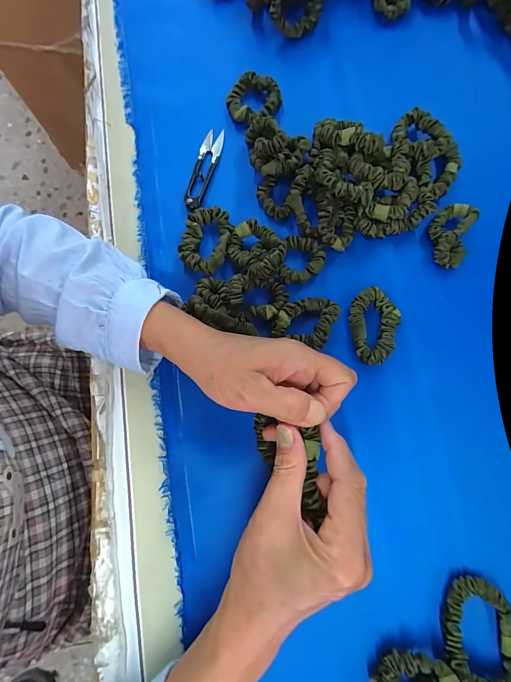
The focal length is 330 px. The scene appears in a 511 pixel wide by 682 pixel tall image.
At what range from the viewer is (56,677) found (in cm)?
84.7

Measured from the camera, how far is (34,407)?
0.346m

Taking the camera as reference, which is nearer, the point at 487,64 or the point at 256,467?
the point at 256,467

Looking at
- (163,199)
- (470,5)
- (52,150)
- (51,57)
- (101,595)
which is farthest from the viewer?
(52,150)

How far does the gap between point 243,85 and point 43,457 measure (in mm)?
455

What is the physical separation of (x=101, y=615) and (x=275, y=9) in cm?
62.5

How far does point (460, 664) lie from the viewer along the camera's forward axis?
0.250 m

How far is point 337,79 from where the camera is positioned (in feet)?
1.296

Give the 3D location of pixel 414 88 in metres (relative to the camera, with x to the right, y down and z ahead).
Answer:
(0.200, -0.318, 0.411)

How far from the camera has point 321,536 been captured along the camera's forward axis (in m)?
0.190

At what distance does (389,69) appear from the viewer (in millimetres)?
405

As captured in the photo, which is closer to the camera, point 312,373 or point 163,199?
point 312,373

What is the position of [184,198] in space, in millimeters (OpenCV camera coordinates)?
(-74, -150, 344)

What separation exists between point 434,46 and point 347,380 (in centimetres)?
45.6

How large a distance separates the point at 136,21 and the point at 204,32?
0.287ft

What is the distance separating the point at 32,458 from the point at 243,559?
0.240 m

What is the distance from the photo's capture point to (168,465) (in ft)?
0.946

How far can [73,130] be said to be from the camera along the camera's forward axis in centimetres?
95.1

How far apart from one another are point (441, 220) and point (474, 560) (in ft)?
1.062

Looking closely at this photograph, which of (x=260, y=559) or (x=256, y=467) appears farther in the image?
(x=256, y=467)

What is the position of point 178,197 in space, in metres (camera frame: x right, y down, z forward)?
(-0.081, -0.152, 0.345)

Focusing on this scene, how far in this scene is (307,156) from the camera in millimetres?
340

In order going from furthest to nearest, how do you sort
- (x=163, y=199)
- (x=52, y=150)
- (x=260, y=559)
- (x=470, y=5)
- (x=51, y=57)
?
(x=52, y=150) > (x=51, y=57) > (x=470, y=5) > (x=163, y=199) > (x=260, y=559)
